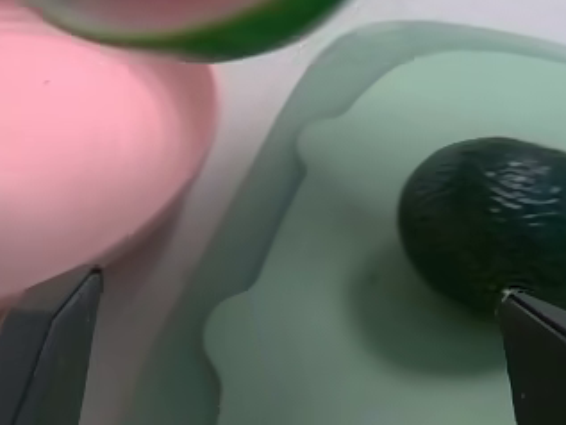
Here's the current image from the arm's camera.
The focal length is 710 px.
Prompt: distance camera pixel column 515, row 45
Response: I'd say 36.8 cm.

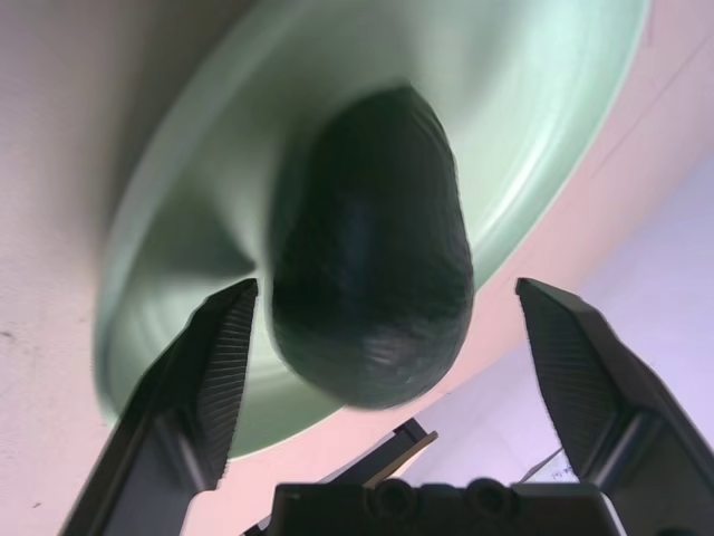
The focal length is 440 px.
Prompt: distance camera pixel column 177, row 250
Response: I'd say 11.4 cm.

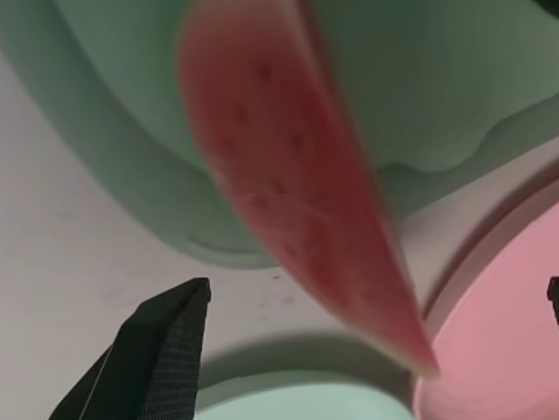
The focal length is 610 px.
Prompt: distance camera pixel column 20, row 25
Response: I'd say 15.9 cm.

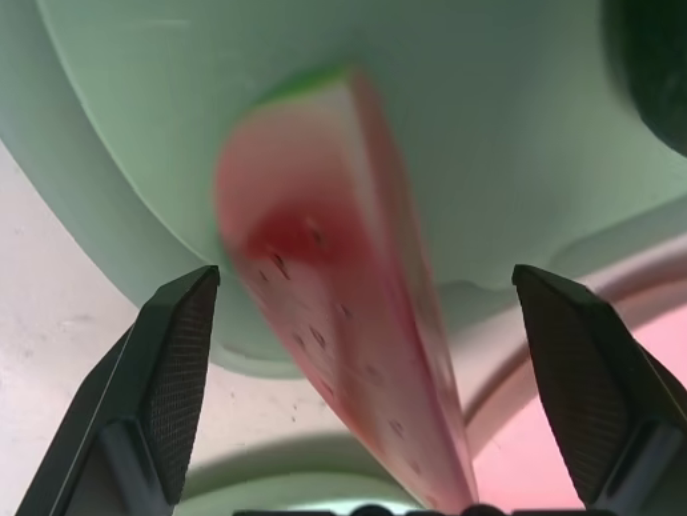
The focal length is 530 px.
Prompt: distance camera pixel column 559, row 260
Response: I'd say 18.9 cm.

